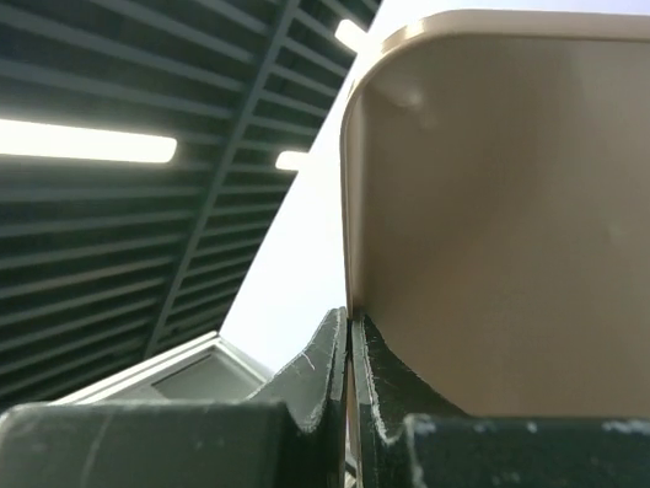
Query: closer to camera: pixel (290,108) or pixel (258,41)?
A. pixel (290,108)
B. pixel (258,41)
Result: B.
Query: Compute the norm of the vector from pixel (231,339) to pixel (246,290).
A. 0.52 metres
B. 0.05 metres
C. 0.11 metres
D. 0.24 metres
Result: C.
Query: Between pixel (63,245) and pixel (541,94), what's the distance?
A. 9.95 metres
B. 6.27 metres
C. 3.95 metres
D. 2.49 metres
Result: D.
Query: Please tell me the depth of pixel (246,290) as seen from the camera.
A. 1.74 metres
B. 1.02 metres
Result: B.
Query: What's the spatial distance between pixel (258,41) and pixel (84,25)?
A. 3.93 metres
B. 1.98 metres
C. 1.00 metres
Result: C.
